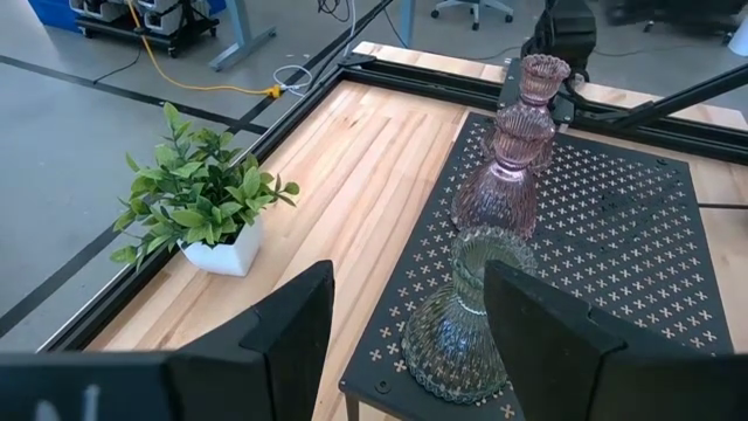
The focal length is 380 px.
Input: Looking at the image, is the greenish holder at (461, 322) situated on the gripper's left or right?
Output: Going by the photo, right.
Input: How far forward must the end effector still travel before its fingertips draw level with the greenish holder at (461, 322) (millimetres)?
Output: It's 76 millimetres.
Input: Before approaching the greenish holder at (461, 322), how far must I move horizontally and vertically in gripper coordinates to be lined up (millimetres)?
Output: It's 35 millimetres to the right and 70 millimetres down in the gripper's frame.
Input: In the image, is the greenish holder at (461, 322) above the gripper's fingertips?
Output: No.
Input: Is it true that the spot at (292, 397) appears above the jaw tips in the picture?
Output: No.
